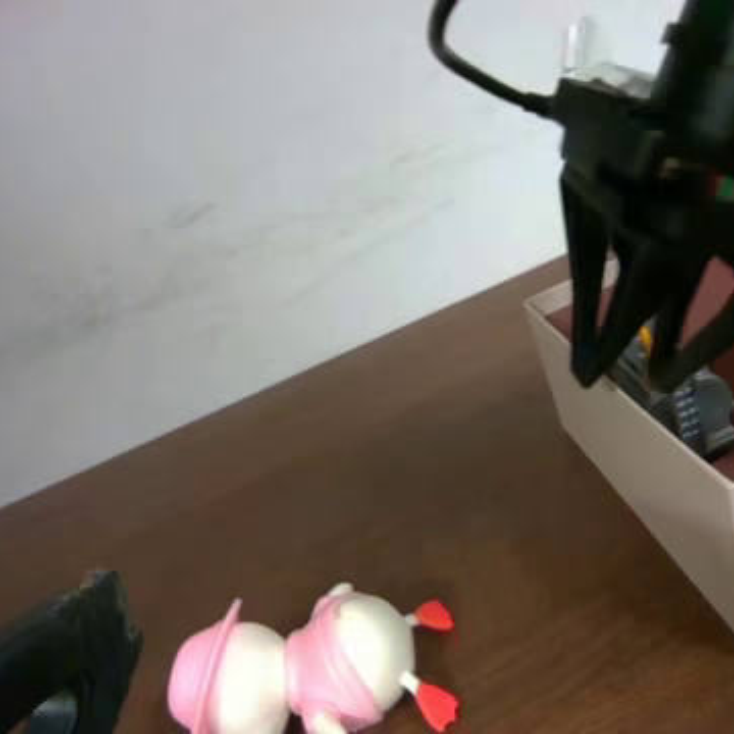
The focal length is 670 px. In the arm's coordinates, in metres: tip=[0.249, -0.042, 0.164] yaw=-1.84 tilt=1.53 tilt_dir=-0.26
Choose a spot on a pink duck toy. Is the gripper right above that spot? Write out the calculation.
Pink duck toy: at (329, 673)
Spot straight below the gripper: below the picture
Offset right in the picture ~ -0.102 m
Offset up in the picture ~ 0.110 m
Picture right, in the arm's axes = (cos(yaw), sin(yaw)) = (cos(-1.84), sin(-1.84)) = (-0.266, -0.964)
Picture up, in the arm's axes = (-sin(yaw), cos(yaw)) = (0.964, -0.266)
Move = offset right * picture right + offset up * picture up = -0.102 * (-0.266, -0.964) + 0.110 * (0.964, -0.266) = (0.133, 0.069) m
Target = tip + move = (0.249, -0.042) + (0.133, 0.069) = (0.382, 0.027) m
Distance to move = sqrt(0.133**2 + 0.069**2) = 0.150 m
Lined up (within 0.02 m)? 0.150 >= 0.02, so no
